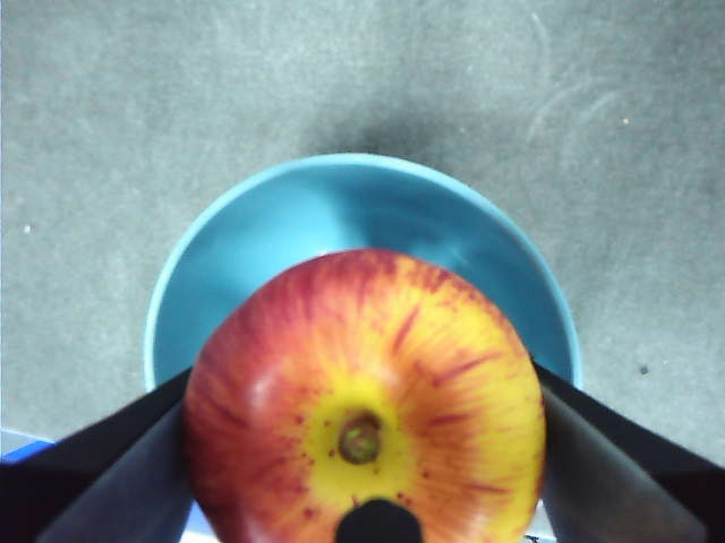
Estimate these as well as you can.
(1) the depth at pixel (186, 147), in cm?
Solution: 19.8 centimeters or so.
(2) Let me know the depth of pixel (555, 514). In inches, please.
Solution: It's 4.2 inches away.
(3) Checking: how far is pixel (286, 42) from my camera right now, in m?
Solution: The depth is 0.186 meters.
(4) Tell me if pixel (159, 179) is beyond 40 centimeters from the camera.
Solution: nope
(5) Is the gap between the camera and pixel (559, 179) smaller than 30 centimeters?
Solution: yep
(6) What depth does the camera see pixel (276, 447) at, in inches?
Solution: About 3.3 inches from the camera.
